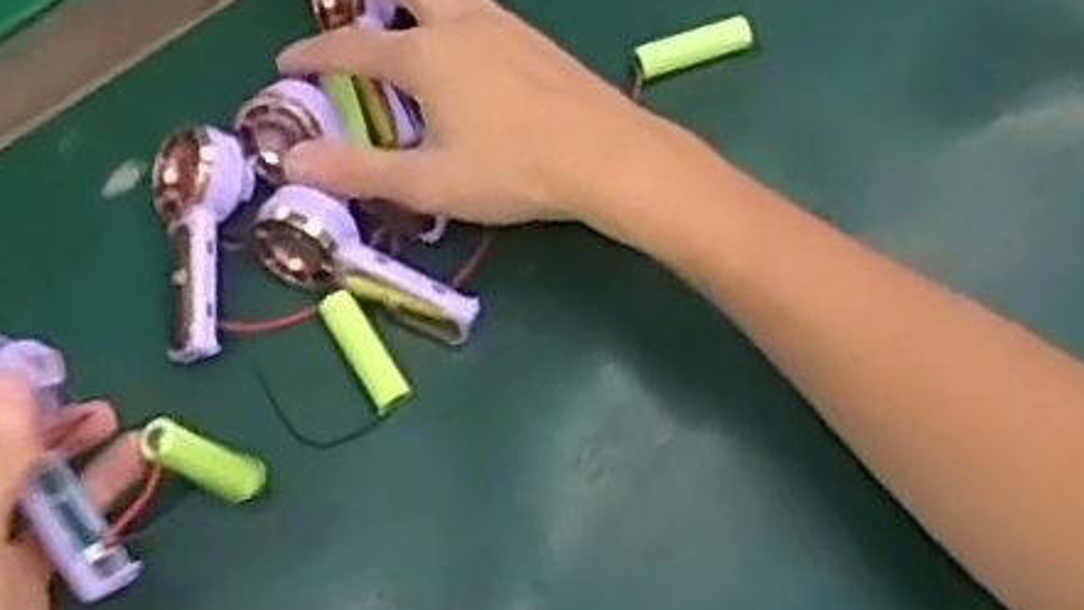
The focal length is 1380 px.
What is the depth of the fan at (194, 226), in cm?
54.7
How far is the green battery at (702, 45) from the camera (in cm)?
59.7
